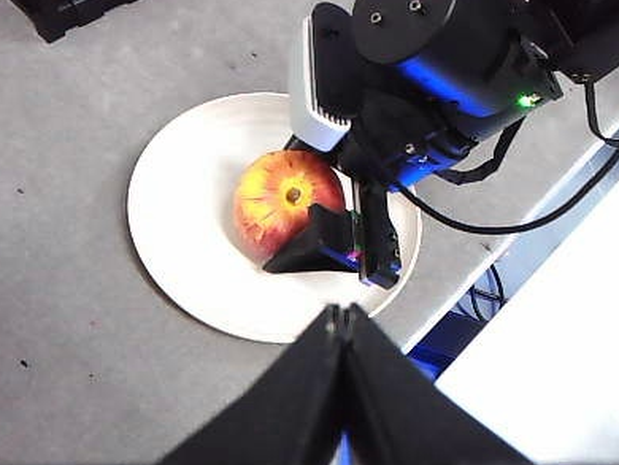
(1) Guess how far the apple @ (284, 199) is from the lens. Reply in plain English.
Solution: The apple @ (284, 199) sits 45.4 cm from the camera.
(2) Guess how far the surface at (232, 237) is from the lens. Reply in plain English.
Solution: The surface at (232, 237) sits 48.7 cm from the camera.
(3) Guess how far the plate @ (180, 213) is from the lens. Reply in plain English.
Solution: The plate @ (180, 213) sits 48.9 cm from the camera.
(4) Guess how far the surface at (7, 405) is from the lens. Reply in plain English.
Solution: The surface at (7, 405) sits 41.8 cm from the camera.
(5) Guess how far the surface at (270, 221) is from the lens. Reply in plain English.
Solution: The surface at (270, 221) sits 45.4 cm from the camera.
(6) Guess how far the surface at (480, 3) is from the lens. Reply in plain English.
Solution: The surface at (480, 3) sits 30.7 cm from the camera.
